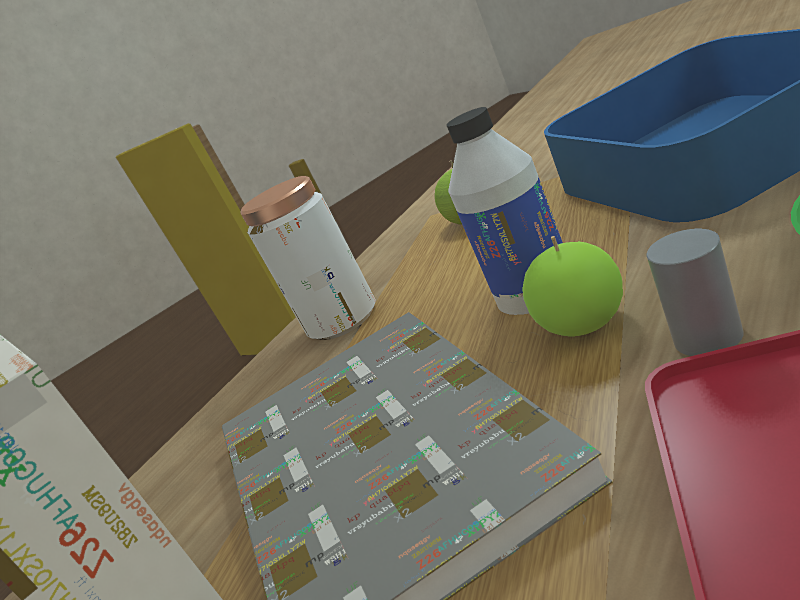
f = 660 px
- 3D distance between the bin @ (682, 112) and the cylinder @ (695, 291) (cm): 43.5
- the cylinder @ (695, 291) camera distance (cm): 35.1
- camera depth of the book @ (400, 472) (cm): 36.4
